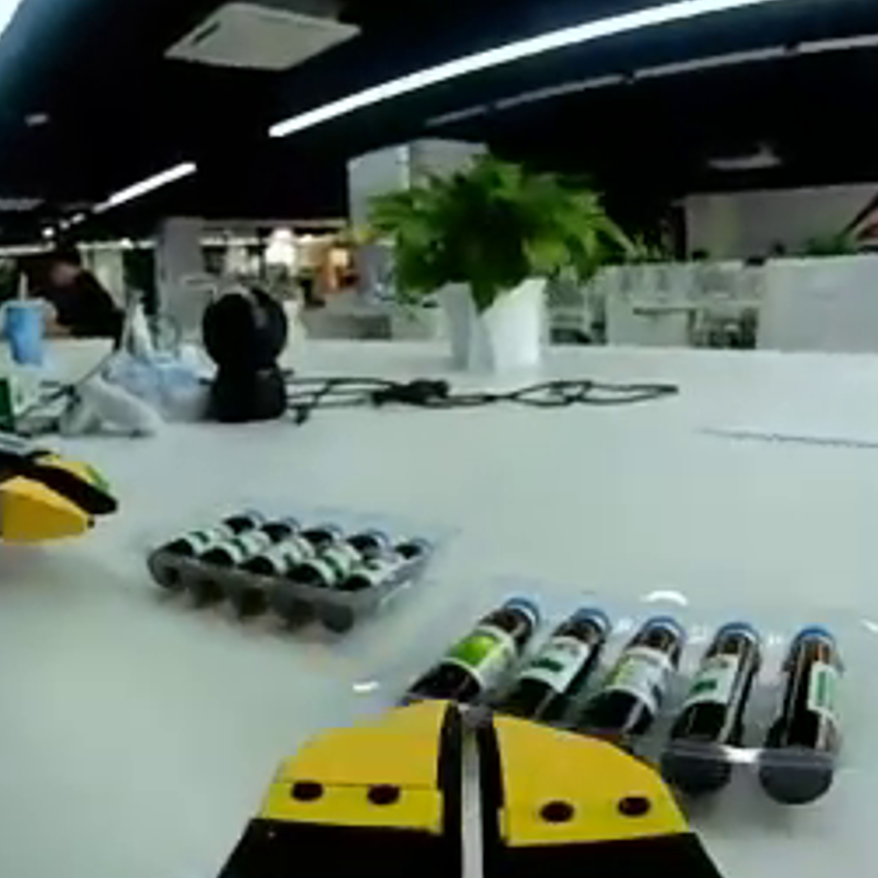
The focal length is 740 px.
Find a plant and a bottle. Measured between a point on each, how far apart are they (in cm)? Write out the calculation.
Plant: at (484, 229), depth: about 101.9 cm
Bottle: at (631, 694), depth: about 17.9 cm
Gap in the image plane: about 27.4 cm
Depth gap = 101.9 - 17.9 = 84.0 cm
Straight-line distance = sqrt(gap in the image plane^2 + depth gap^2) = sqrt(27.4^2 + 84.0^2) = 88.4 cm
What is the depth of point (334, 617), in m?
0.27
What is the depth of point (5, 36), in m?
3.71
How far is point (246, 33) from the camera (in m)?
4.04
